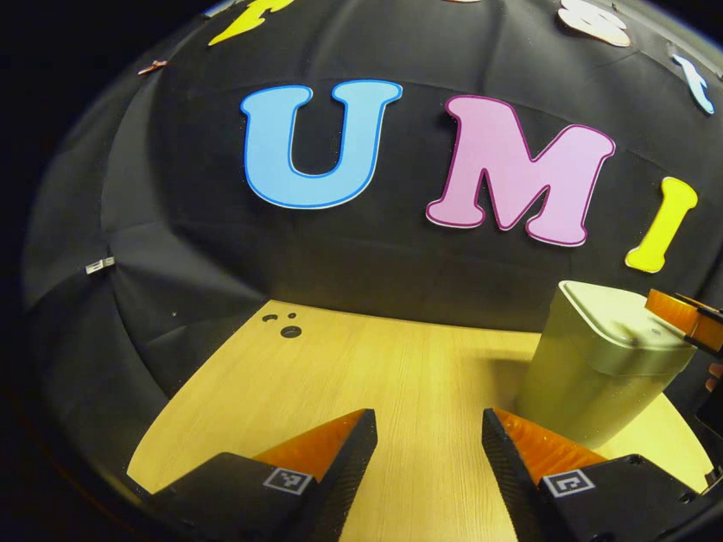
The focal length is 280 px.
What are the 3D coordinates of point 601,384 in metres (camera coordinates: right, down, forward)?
(0.263, 0.146, 0.197)

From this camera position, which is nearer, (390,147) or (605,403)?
(605,403)

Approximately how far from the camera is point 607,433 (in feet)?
0.726

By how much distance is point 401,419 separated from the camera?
0.397 m

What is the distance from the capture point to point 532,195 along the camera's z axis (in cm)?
44.7

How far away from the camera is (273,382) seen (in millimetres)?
483

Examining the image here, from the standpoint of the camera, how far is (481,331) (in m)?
0.643

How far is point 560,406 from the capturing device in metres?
0.253

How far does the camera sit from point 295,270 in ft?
2.140

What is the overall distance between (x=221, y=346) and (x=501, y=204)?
71.2 centimetres

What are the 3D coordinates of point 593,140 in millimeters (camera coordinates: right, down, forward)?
(436, -322, 346)

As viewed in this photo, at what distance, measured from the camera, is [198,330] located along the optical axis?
748mm

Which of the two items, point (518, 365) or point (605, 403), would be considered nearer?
point (605, 403)

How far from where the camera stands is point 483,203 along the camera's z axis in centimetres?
47.9

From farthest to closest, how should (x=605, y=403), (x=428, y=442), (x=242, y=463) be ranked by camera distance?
(x=428, y=442) → (x=605, y=403) → (x=242, y=463)

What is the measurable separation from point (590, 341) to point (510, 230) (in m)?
0.336

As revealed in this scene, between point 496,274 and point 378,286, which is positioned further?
point 378,286

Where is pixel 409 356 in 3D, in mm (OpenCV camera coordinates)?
(97, 210, 561)

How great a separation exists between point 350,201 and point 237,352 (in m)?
0.446

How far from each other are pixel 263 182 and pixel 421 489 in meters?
0.666

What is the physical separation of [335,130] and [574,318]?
0.529 meters

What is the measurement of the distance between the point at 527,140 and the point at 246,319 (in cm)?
82.3

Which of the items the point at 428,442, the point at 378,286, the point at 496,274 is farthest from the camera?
the point at 378,286
